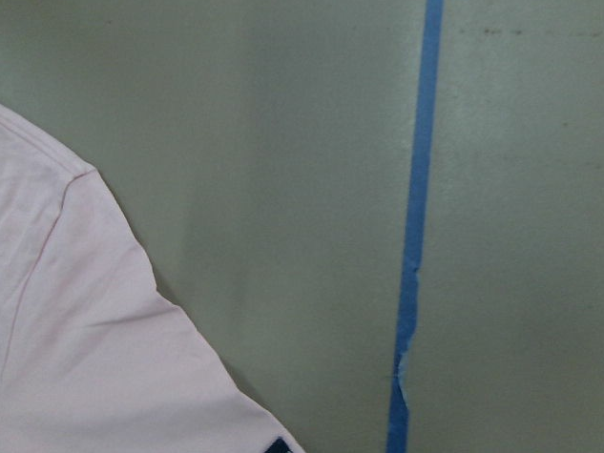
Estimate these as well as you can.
Check whether the surface at column 522, row 195 lies at a greater depth than the surface at column 175, row 72.

No.

For this image, determine the depth of the surface at column 137, row 181.

Roughly 27.3 cm.

What distance separates the surface at column 362, row 49 from the camera?

Roughly 27.1 cm.

How far is the surface at column 556, row 173 from me, looking through this camera?

Roughly 23.9 cm.

Is the surface at column 55, row 187 nearer than 40 cm to the camera or not?

Yes.

